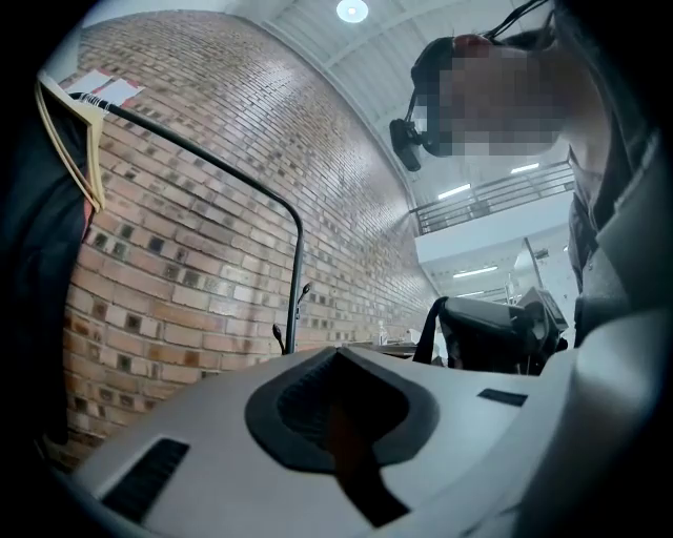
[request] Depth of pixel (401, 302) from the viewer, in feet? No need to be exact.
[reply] In this image, the depth of pixel (401, 302) is roughly 6 feet.
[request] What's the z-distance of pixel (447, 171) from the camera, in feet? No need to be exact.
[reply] The estimated depth of pixel (447, 171) from the camera is 12 feet.
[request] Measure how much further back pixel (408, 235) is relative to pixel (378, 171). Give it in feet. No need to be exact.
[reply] The depth gap between pixel (378, 171) and the farther pixel (408, 235) is 2 feet.
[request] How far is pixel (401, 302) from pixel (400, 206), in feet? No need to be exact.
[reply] Taking depth into account, pixel (401, 302) and pixel (400, 206) are 7 feet apart.
